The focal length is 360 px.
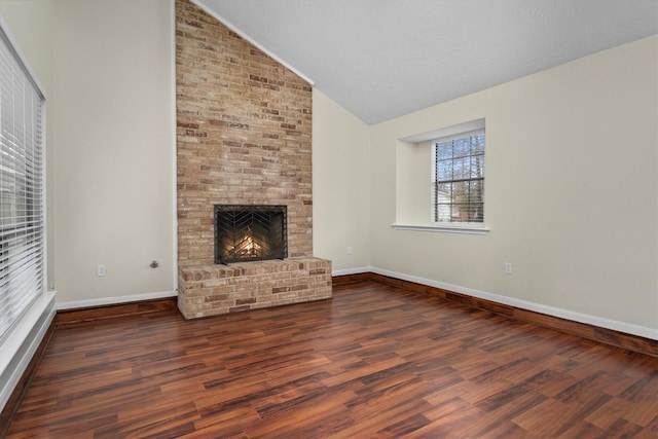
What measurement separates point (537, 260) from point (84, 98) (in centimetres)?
469

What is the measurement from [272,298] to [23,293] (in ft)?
7.08

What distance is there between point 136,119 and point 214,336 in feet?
8.01

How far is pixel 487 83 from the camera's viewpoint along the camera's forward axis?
12.3 ft

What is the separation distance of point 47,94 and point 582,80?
4.70 meters

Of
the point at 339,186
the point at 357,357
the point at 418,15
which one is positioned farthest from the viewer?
the point at 339,186

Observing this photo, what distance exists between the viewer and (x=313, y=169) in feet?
16.5

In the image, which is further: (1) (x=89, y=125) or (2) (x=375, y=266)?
(2) (x=375, y=266)

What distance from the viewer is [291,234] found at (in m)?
4.79

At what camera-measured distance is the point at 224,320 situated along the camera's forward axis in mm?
3543

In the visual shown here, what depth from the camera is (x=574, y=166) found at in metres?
3.12

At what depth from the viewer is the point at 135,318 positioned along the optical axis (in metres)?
3.65

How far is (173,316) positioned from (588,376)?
3.53m

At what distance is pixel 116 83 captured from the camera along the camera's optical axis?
375 cm

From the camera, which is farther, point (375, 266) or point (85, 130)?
point (375, 266)

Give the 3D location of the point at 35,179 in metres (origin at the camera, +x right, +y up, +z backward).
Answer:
(-2.38, 0.32, -2.93)

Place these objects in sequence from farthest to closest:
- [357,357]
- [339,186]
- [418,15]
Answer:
[339,186], [418,15], [357,357]

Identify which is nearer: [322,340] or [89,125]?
[322,340]

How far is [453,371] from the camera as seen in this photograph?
7.82ft

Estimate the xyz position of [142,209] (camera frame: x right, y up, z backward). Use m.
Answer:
(-2.00, 0.11, -3.88)

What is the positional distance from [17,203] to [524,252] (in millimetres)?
4201

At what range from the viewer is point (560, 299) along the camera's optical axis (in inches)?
127

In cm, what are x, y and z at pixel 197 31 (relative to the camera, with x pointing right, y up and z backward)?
(-150, 215, -414)
